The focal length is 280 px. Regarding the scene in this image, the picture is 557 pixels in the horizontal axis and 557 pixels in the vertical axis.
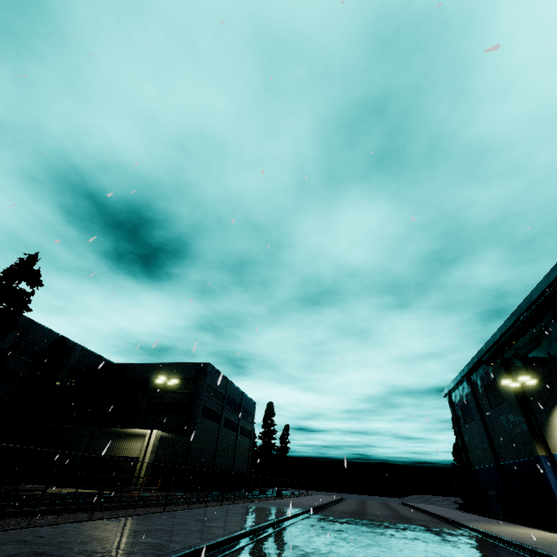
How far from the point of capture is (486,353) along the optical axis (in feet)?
105

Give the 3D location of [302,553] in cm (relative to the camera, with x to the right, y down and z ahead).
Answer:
(80, 922, 932)

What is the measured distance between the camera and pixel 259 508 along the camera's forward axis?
793 inches

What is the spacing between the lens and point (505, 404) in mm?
30203

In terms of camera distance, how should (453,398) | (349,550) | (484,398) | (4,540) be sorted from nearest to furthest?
(4,540)
(349,550)
(484,398)
(453,398)

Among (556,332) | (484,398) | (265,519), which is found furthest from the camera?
(484,398)

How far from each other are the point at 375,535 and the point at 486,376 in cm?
2805

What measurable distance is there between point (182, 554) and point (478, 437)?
44425 mm

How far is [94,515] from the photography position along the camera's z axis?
11.6 meters

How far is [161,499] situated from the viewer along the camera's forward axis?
63.4 feet

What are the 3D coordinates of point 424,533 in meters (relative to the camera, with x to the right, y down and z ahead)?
(8.52, 14.93, 16.28)

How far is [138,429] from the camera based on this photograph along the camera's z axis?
29344 mm

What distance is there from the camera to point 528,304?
23.6 m

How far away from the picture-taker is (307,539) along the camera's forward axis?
11.9 metres

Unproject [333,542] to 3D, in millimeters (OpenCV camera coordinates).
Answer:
(2308, 11033, 11633)

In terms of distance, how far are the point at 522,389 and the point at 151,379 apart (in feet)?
142

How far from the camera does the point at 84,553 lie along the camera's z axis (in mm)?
6398

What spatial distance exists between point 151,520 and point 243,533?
13.7 feet

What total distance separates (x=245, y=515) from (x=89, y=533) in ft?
32.2

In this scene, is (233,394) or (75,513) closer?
(75,513)

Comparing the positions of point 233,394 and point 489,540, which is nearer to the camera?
point 489,540

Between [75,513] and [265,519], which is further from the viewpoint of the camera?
[265,519]

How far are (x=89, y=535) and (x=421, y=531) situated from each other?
62.3 feet
